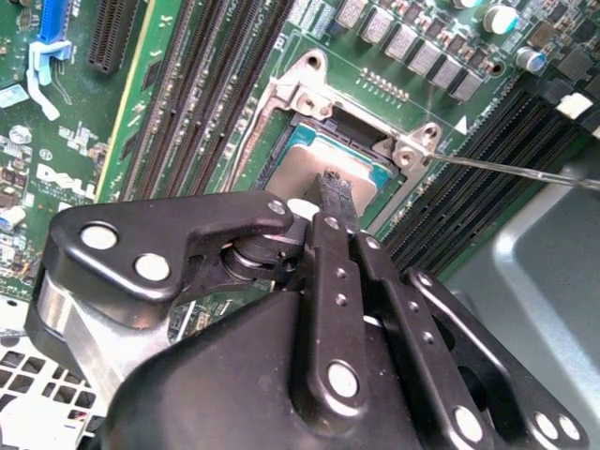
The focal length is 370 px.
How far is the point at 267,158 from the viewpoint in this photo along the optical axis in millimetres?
158

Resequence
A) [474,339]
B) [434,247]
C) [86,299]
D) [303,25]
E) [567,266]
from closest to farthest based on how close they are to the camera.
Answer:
1. [86,299]
2. [474,339]
3. [303,25]
4. [567,266]
5. [434,247]

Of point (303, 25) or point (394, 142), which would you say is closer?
point (303, 25)

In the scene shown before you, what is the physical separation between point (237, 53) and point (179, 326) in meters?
0.15

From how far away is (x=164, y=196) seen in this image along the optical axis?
16.6cm

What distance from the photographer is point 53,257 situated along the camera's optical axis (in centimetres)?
6.6

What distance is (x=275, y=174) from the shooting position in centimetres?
15.5

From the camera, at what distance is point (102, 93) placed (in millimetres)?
143

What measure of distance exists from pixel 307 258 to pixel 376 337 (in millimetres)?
27

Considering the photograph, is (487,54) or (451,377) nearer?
(451,377)

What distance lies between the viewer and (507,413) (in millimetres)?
85

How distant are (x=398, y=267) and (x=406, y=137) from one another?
73 mm

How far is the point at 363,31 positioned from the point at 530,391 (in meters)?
0.12

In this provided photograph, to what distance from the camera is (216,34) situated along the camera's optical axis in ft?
0.43

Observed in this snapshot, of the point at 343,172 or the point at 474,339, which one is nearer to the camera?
the point at 474,339

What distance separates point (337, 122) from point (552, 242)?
0.357 feet

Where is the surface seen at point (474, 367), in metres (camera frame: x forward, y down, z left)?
(0.100, 0.040, -0.048)

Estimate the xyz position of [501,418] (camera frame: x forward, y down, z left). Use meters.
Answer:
(0.086, 0.046, -0.048)

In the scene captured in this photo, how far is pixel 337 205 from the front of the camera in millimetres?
136

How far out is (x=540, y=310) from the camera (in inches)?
5.95

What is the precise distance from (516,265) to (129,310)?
6.64 inches

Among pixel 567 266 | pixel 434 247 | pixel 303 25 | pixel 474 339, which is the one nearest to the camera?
pixel 474 339

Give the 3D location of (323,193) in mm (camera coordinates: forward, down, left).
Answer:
(139, -11, -9)
